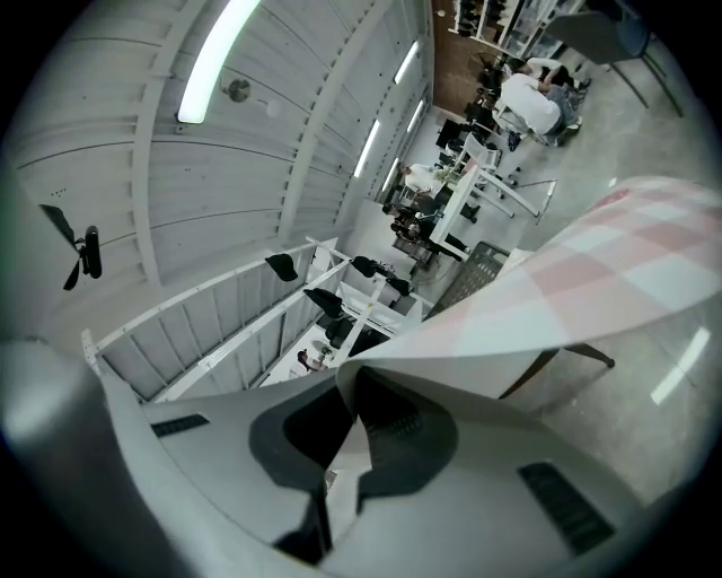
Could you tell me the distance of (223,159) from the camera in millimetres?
1177

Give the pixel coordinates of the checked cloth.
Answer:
(564, 295)

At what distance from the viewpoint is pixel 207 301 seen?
86.5 centimetres

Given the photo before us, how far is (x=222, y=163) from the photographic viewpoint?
1.191 meters
